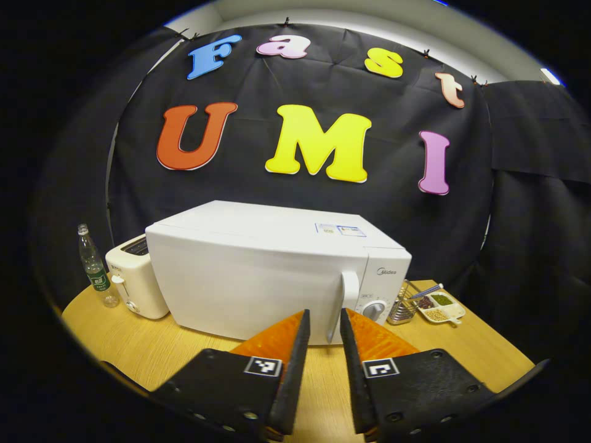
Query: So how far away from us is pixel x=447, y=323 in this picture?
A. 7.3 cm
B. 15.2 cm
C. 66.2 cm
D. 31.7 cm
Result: D
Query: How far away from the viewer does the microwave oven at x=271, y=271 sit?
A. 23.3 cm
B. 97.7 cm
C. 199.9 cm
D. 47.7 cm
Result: A
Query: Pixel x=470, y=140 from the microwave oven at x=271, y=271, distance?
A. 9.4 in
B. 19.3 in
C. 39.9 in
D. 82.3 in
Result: C
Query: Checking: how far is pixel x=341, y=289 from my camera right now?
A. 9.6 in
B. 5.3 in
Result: A
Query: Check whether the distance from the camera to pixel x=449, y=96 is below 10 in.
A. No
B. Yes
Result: A
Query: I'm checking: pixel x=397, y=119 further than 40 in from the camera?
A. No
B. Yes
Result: A
